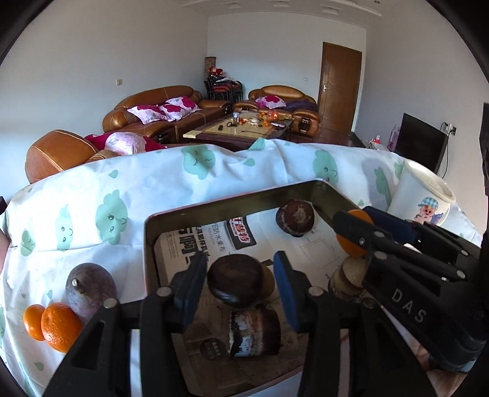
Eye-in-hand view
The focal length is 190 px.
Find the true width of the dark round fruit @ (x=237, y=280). 3 centimeters.
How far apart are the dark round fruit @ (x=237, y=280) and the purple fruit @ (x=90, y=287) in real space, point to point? 11 centimeters.
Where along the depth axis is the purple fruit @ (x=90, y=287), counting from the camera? 10 centimeters.
